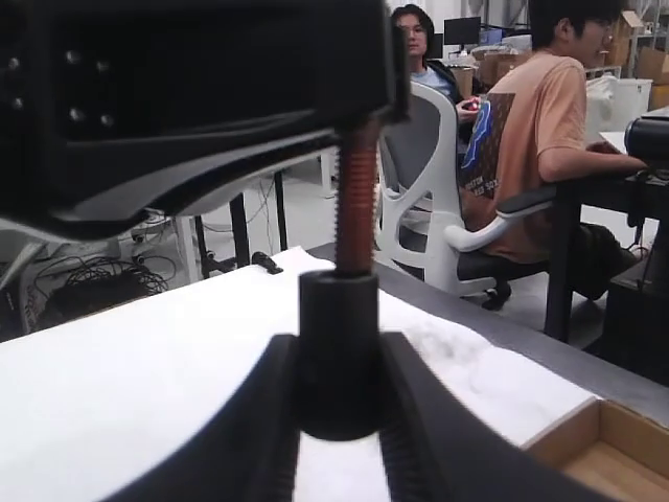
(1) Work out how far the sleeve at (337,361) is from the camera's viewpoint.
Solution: 4.2 inches
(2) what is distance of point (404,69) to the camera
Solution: 4.3 inches
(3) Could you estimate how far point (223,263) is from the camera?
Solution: 99.3 inches
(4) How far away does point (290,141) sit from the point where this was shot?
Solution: 4.3 inches
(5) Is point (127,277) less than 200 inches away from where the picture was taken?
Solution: yes
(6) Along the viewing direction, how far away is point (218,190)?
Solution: 5.3 inches
